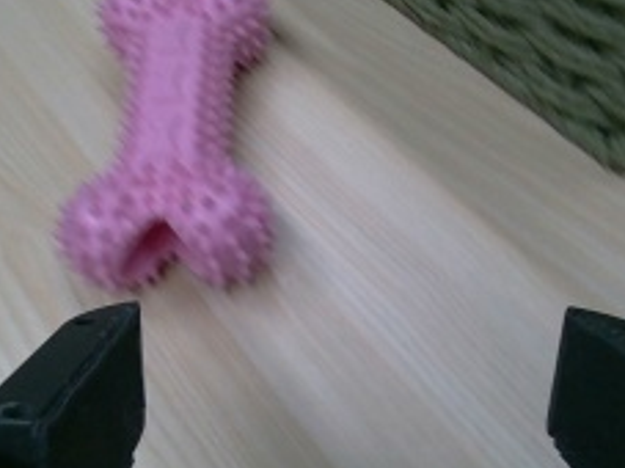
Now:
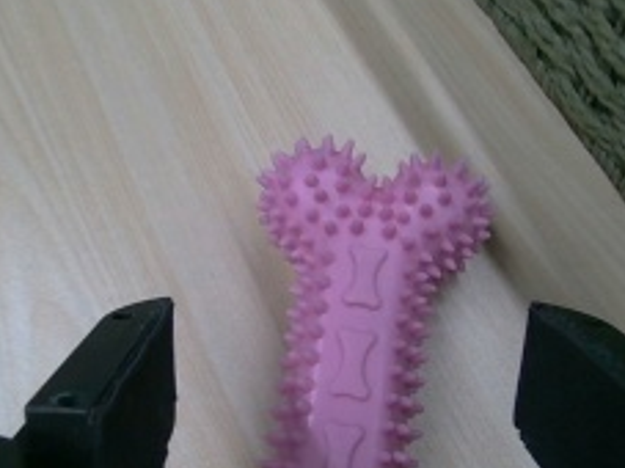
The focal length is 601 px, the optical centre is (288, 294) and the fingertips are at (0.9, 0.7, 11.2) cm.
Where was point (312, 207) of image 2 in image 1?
[132, 8]
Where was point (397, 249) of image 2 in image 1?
[201, 20]
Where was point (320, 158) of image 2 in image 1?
out of view
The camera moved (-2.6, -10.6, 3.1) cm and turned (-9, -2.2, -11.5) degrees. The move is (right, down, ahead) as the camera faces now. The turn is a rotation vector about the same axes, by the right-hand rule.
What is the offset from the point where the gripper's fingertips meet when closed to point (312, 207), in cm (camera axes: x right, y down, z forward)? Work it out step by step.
Same point in image 1: (132, 8)
Lens distortion: small
Corrected for the turn = (132, 8) rotated by (9, 2.2, 11.5) degrees = (218, -141)
Disparity in y = -141 - 207 = -348 px
Pixels from centre = -141 - 294 = -435 px
Depth = (focal length * move down - pixels from centre * move ahead) / disparity = (601 * (-10.6) - (-435) * 3.1) / (-348) = (-6370.6 - (-1348.5)) / (-348) = -5022.1 / (-348) = 14.4 cm
Right of the camera = (x - centre x) * depth / focal length = (312 - 288) * 14.4 / 601 = 0.6 cm
Down from the camera = (y - centre y) * depth / focal length = (207 - 294) * 14.4 / 601 = -2.1 cm
Offset = (right, down, depth) - fingertips = (0.6, -2.1, 14.4) - (0.9, 0.7, 11.2) = (-0.3, -2.8, 3.2) cm
Between the fingers? no
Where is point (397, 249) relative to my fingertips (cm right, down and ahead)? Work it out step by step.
Same point in image 1: (201, 20)
Lens distortion: small
Corrected for the turn = (201, 20) rotated by (9, 2.2, 11.5) degrees = (289, -113)
Disparity in y = -113 - 249 = -362 px
Pixels from centre = -113 - 294 = -407 px
Depth = (focal length * move down - pixels from centre * move ahead) / disparity = (601 * (-10.6) - (-407) * 3.1) / (-362) = (-6370.6 - (-1261.7)) / (-362) = -5108.9 / (-362) = 14.1 cm
Right of the camera = (x - centre x) * depth / focal length = (397 - 288) * 14.1 / 601 = 2.6 cm
Down from the camera = (y - centre y) * depth / focal length = (249 - 294) * 14.1 / 601 = -1.1 cm
Offset = (right, down, depth) - fingertips = (2.6, -1.1, 14.1) - (0.9, 0.7, 11.2) = (1.7, -1.8, 2.9) cm
Between the fingers? no
